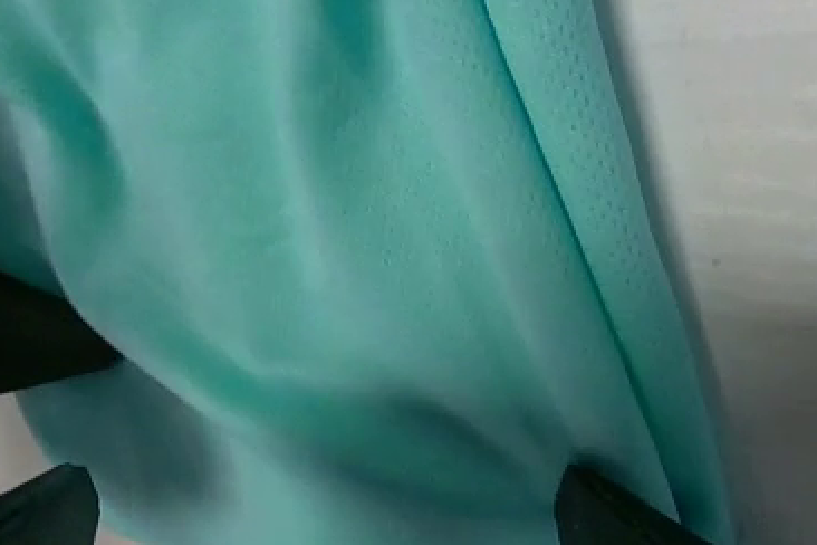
Prompt: For alignment with the green cloth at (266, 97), what lateral step should the arm take? Reply in plain English.
Response: Maybe 1.1 centimeters left.

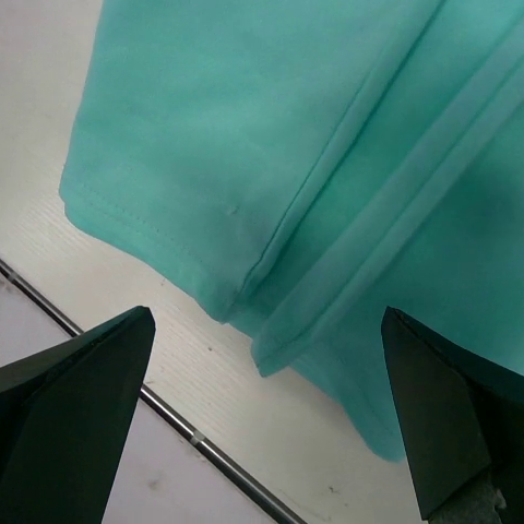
Prompt: For alignment with the green cloth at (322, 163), what lateral step should the arm take? Reply in plain English.
Response: Maybe 2.0 centimeters right.

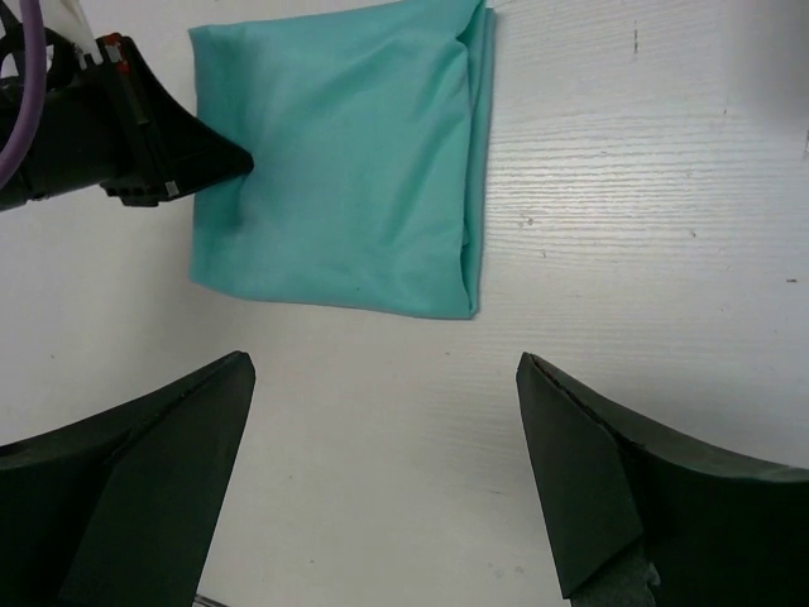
Prompt: For alignment with the green cloth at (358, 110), what lateral step should the arm take? Reply in plain English.
Response: Maybe 2.9 centimeters left.

